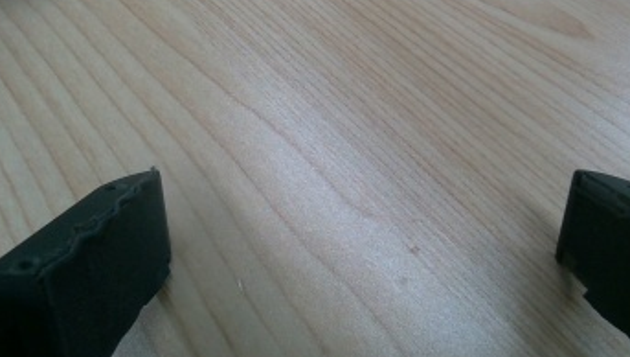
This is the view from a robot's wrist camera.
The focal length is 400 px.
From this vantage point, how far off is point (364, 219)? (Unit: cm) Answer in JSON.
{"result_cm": 9.9}
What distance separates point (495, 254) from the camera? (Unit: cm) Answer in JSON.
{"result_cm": 9.4}
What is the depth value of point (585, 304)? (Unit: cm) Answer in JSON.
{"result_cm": 8.9}
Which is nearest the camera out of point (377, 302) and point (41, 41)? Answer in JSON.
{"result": "point (377, 302)"}
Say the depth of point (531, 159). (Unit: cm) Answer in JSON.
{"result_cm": 10.4}
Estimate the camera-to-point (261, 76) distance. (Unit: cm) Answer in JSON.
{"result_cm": 11.9}
